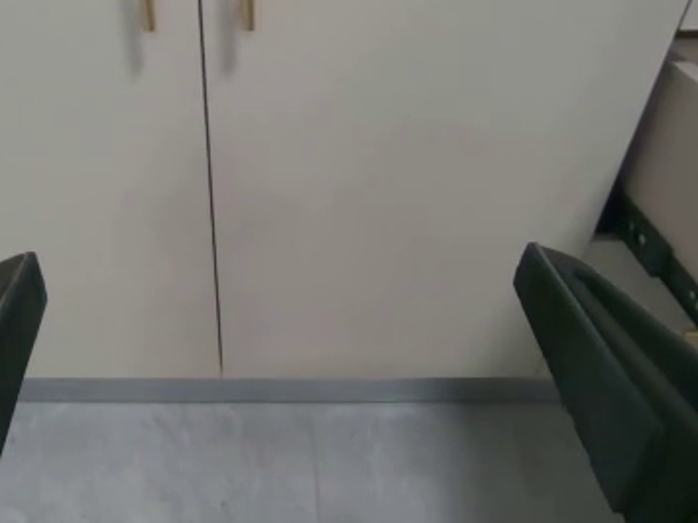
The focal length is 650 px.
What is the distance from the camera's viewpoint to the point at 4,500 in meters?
0.727

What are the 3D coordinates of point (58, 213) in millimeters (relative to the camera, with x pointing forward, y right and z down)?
(619, -298, -50)

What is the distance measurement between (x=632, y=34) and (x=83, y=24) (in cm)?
46.0

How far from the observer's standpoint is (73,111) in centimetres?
55.9

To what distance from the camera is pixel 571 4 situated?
1.877 feet

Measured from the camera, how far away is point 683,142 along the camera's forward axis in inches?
24.12

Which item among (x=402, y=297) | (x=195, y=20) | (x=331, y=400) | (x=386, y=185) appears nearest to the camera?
(x=195, y=20)

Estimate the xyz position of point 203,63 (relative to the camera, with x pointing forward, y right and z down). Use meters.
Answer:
(0.554, -0.128, -0.171)

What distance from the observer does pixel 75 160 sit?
1.930 feet

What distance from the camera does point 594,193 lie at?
69.2cm

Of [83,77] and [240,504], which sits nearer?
[83,77]

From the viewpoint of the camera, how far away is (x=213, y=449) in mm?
833

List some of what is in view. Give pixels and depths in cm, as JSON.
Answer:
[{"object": "floor", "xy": [260, 508], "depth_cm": 77.8}, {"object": "doors", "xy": [396, 154], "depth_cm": 63.4}]

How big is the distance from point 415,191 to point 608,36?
20.5 cm

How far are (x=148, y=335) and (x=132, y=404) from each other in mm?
189

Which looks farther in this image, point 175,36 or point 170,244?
point 170,244

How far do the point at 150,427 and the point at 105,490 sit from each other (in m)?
0.108

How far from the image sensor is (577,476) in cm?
87.5
